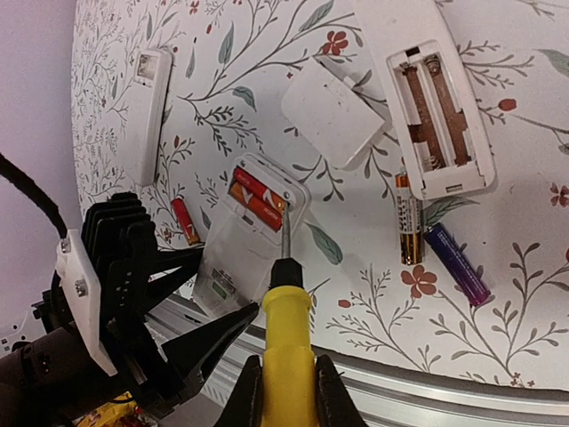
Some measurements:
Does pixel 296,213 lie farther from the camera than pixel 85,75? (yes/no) No.
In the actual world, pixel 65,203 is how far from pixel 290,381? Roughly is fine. 66 centimeters.
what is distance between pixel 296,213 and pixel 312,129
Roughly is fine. 5 centimeters.
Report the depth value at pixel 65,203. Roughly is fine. 53 centimeters.
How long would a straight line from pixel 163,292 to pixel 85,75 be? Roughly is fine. 44 centimeters.
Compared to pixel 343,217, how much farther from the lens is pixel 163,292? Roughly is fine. 5 centimeters.
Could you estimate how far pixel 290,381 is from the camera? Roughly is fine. 8 centimeters.
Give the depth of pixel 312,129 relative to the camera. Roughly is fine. 15 centimeters.
